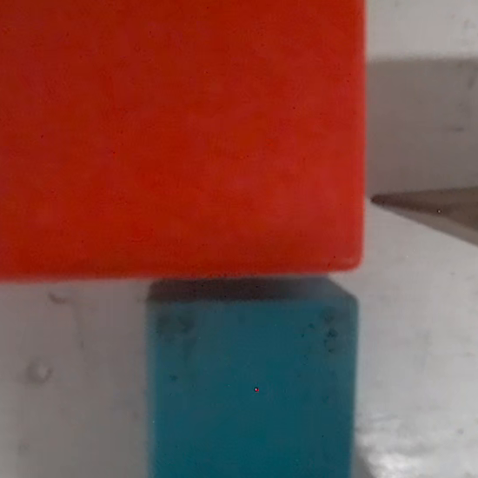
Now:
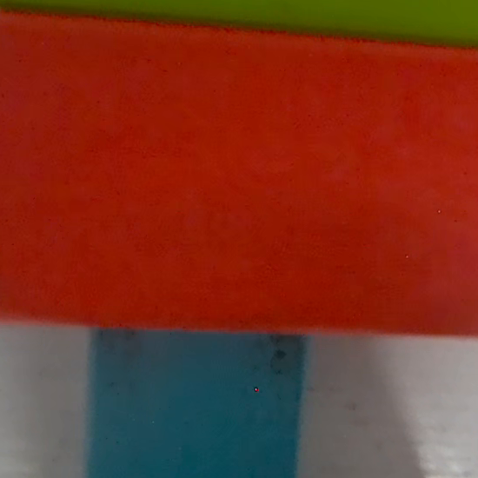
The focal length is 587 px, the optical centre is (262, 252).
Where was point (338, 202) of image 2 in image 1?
[153, 142]
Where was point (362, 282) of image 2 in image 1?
[187, 222]
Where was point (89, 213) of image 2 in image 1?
out of view
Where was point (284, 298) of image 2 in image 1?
[108, 244]
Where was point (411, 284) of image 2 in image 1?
[237, 221]
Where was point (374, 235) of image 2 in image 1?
[193, 173]
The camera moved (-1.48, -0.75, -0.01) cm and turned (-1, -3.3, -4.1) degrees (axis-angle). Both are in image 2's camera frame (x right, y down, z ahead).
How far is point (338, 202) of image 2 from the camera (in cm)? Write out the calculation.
In image 1: (153, 142)
Lens distortion: small, but non-square pixels can throw off triangulation
Depth ≈ 6.1 cm
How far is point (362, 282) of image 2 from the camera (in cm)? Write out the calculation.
In image 1: (187, 222)
Lens distortion: small
Without the rotation = (187, 222) rotated by (1, 3.3, 4.1) degrees = (224, 208)
Parallax in x = 224 − 362 = -138 px
Pixels from centre = 224 − 262 = -38 px
Depth = (focal length × move right − pixels from centre × move ahead) / parallax = (587 × (-1.48) − (-38) × (-0.01)) / (-138) = (-868.76 − 0.38) / (-138) = -869.14 / (-138) = 6.3 cm
